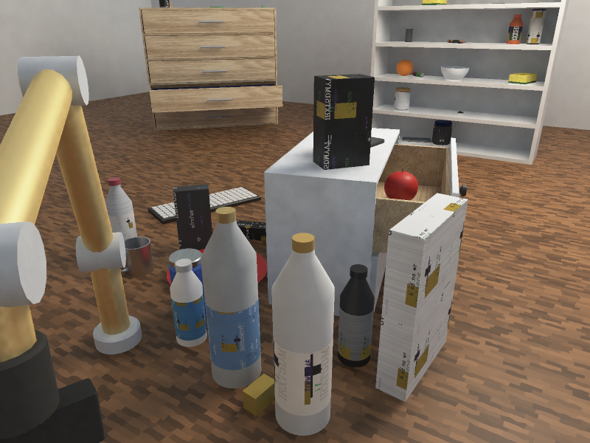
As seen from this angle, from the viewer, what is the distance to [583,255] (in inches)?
48.16

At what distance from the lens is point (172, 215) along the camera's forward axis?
1.44 meters

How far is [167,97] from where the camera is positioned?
2.40 metres

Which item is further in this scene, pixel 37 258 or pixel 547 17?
pixel 547 17

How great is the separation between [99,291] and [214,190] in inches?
36.12

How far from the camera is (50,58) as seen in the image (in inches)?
23.88

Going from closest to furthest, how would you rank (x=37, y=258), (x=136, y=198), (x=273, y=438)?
(x=37, y=258)
(x=273, y=438)
(x=136, y=198)

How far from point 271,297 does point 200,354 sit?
208mm

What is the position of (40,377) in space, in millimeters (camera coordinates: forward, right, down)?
(375, -208, 127)

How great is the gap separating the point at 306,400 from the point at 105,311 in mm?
417

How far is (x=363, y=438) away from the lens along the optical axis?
0.69m

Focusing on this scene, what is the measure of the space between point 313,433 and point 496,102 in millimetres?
1924

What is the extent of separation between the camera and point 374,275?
3.040 ft

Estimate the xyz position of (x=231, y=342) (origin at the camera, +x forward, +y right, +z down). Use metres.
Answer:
(0.745, -0.103, 0.196)

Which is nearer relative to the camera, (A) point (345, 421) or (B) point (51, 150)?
(B) point (51, 150)

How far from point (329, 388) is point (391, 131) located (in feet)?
2.50

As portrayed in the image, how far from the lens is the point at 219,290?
2.322 feet

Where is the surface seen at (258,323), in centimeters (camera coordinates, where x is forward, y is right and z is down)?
(77.4, -6.2, 17.1)

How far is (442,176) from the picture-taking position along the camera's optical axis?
123.7 cm

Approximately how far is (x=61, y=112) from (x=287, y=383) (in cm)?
46.6

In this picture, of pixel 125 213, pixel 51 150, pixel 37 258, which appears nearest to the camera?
pixel 37 258

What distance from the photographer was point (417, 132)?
7.839ft
